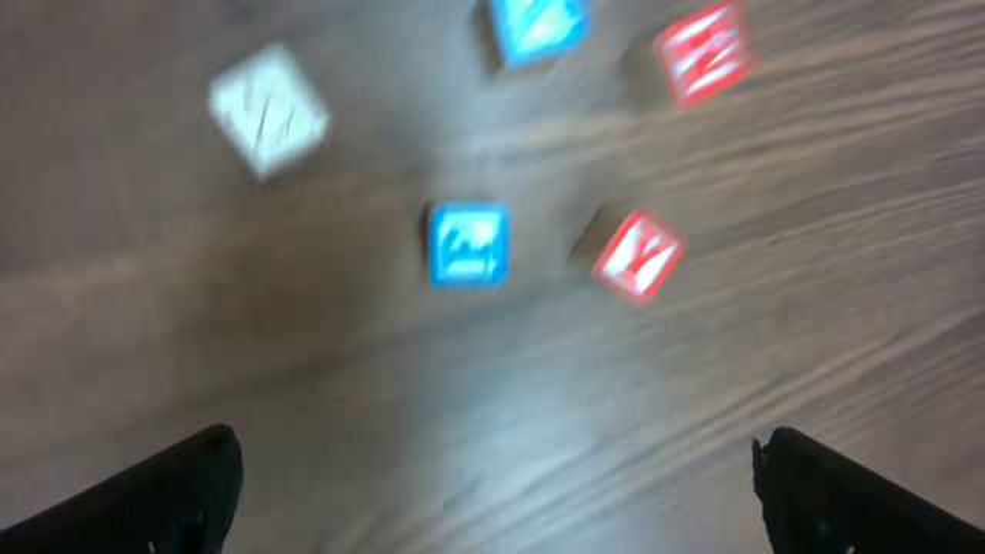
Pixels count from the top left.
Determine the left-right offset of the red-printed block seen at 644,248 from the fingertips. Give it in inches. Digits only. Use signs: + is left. -2.5
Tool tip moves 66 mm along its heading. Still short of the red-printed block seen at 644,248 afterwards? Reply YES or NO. YES.
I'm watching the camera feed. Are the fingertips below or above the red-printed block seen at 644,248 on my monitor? Below.
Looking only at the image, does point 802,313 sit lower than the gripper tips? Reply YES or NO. NO.
